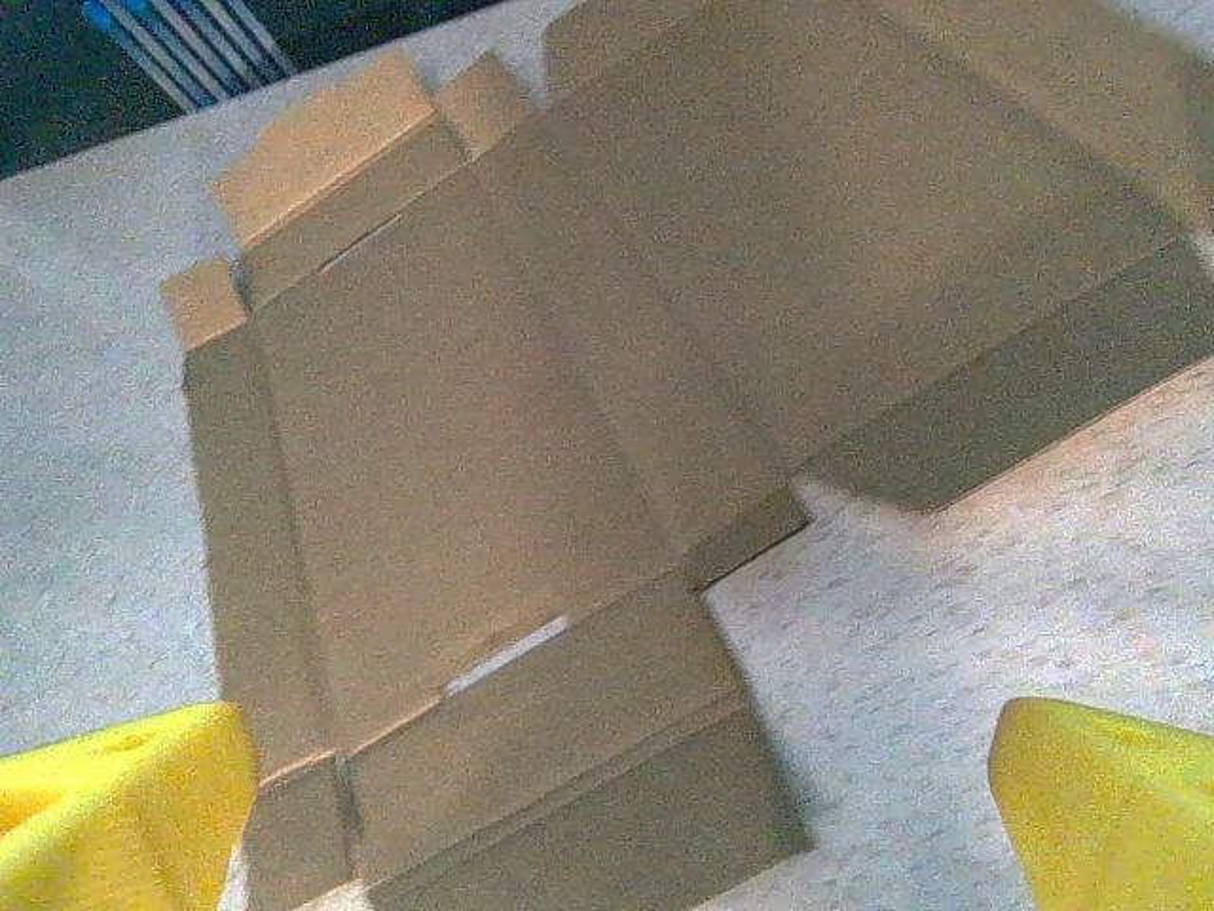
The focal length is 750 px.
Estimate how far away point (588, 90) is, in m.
0.411
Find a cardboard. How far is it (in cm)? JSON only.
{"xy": [710, 473], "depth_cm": 28.6}
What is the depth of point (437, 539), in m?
0.322
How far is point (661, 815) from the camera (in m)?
0.240
